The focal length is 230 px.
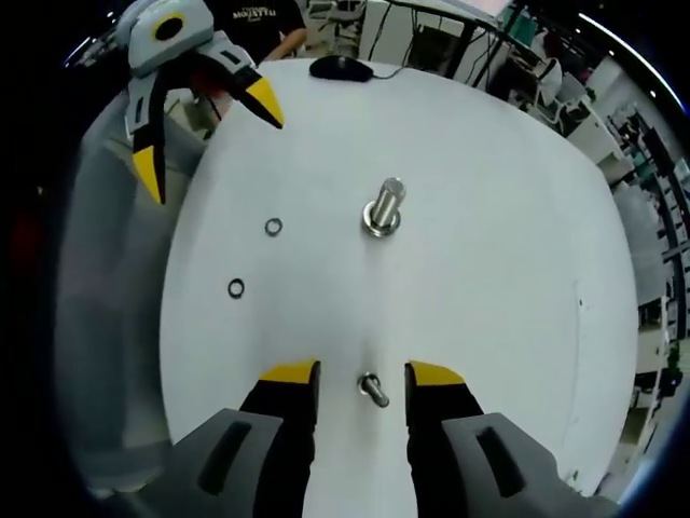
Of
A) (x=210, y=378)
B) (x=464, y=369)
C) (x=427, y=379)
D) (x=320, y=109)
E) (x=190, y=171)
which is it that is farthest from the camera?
(x=320, y=109)

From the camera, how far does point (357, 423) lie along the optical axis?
171mm

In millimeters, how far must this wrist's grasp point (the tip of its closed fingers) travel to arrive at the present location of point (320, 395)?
80

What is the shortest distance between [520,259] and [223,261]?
342 mm

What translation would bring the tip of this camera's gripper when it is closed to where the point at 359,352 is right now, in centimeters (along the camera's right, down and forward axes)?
(0.2, 1.5, 6.5)

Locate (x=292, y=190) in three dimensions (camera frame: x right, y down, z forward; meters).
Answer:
(-0.063, -0.077, 0.226)

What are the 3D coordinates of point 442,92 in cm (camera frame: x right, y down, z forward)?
(17.1, -32.8, 32.1)

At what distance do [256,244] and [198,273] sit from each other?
69mm

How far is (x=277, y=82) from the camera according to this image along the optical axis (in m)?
0.287

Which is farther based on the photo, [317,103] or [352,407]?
[317,103]

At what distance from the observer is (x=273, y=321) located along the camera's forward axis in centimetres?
18.9

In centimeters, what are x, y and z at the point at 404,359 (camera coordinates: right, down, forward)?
(4.7, 8.7, 19.2)

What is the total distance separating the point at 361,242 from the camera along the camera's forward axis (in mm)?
218

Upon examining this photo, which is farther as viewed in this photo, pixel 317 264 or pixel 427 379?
pixel 317 264

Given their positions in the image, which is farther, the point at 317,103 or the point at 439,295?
the point at 317,103

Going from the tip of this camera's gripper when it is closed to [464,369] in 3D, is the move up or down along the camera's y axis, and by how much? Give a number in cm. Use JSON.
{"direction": "down", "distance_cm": 4.4}

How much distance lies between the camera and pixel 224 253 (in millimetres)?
201

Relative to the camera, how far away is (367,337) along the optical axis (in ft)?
0.638

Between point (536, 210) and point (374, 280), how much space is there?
0.289 m

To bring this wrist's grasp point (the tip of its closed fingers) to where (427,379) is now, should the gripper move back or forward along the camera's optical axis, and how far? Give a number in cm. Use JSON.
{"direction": "back", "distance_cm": 4.3}

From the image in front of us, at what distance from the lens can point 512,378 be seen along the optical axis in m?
0.194

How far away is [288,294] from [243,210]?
0.101 metres

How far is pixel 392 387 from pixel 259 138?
0.320m

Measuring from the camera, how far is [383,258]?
21.6cm

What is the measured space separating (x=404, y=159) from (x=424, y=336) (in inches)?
7.97

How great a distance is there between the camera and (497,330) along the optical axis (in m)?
0.208

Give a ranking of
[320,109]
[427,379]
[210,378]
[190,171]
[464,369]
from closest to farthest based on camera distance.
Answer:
[427,379] → [210,378] → [464,369] → [190,171] → [320,109]
